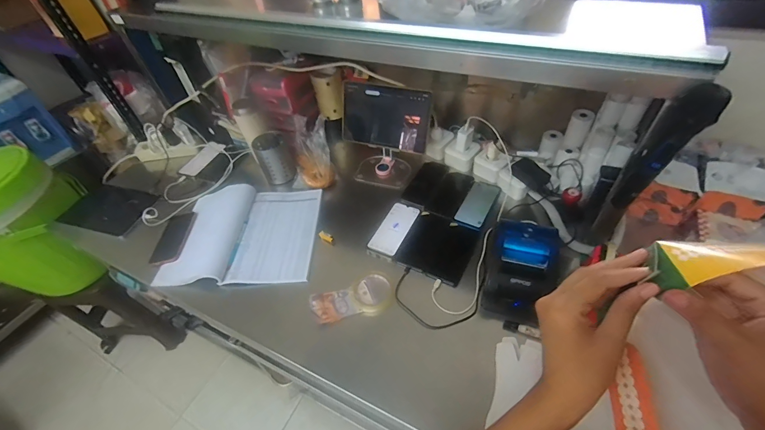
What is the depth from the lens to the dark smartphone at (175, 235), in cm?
88.7
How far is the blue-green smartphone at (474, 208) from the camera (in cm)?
86.3
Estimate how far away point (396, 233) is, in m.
0.828
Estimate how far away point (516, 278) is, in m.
0.634
